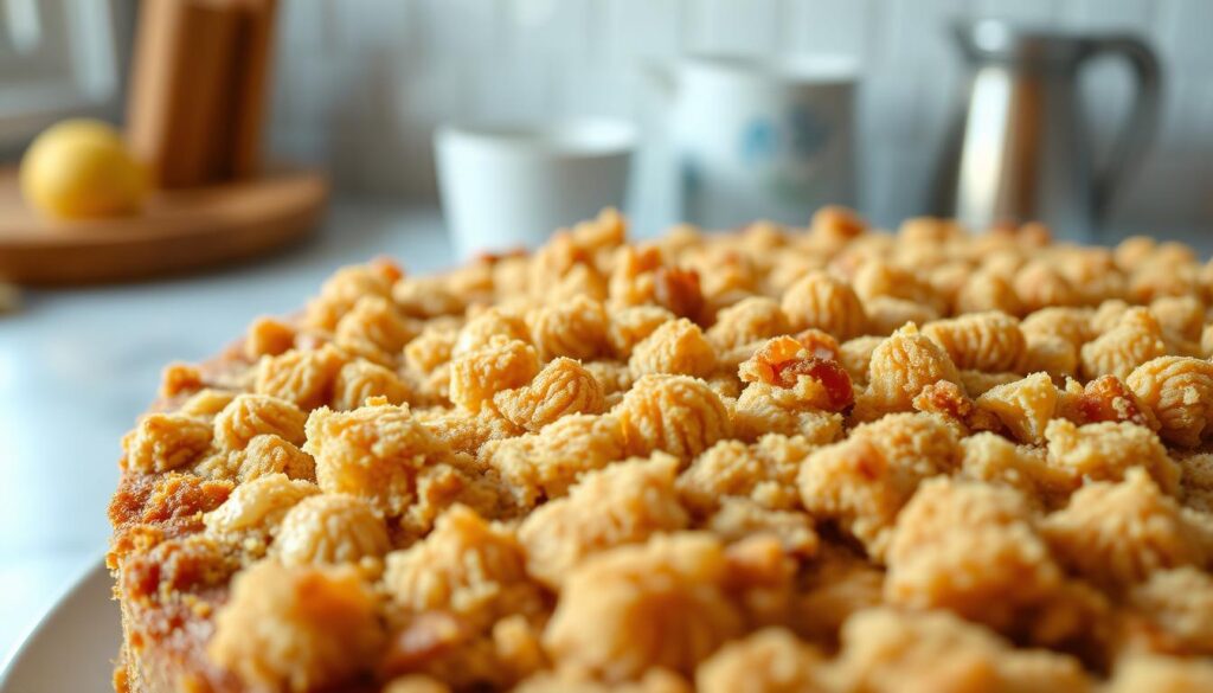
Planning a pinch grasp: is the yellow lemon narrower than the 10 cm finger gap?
Yes
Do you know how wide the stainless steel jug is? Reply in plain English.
The width across the stainless steel jug works out to 12.1 cm.
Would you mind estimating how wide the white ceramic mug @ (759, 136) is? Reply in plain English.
To fit around the white ceramic mug @ (759, 136), the fingers should spread 8.7 cm.
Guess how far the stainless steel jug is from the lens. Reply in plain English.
From the viewpoint of this photo, the stainless steel jug is 102.1 cm away.
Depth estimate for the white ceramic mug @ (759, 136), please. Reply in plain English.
The camera sees the white ceramic mug @ (759, 136) at a depth of 102.9 cm.
